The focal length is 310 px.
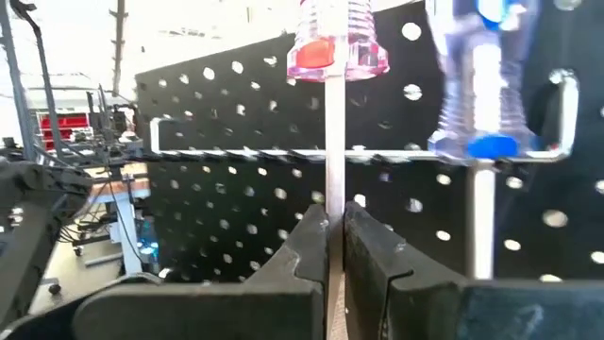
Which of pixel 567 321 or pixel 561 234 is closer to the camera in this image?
pixel 567 321

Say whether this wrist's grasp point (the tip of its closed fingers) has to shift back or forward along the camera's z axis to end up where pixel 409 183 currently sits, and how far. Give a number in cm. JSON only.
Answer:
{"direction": "forward", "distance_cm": 3.0}

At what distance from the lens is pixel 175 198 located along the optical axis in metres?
0.236

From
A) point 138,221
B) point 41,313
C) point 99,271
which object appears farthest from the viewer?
point 99,271

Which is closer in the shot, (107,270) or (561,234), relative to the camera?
(561,234)

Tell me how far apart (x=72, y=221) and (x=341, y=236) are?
0.530m

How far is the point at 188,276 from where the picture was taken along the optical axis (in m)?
0.242

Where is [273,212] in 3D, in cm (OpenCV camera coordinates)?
(-1.8, 2.5, 18.4)

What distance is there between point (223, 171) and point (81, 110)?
4.446 m

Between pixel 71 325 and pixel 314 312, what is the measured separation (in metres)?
0.264

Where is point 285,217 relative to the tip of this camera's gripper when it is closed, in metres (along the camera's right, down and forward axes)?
(-0.021, 0.009, 0.070)

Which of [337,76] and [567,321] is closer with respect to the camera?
[567,321]

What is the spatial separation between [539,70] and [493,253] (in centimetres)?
7.0

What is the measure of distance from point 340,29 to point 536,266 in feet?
0.371

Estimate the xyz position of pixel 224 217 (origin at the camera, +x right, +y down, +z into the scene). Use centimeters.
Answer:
(-5.4, 3.2, 20.9)

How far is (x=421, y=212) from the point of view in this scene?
0.452 feet

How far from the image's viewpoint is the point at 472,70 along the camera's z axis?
8.9cm

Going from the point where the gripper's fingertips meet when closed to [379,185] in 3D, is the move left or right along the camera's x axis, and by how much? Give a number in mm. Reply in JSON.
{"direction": "right", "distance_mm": 26}

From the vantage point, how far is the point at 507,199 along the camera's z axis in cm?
11.7

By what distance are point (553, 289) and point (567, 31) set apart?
0.104 meters

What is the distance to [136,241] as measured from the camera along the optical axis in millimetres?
2007

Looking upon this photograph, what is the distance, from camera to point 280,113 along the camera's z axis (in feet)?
0.554

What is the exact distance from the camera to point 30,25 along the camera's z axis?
2282mm

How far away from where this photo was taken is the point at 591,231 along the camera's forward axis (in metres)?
0.105

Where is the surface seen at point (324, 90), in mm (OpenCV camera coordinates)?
(10, -40, 152)

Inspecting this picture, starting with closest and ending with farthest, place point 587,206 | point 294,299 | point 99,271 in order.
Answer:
1. point 294,299
2. point 587,206
3. point 99,271

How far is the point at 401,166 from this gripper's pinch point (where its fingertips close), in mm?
50
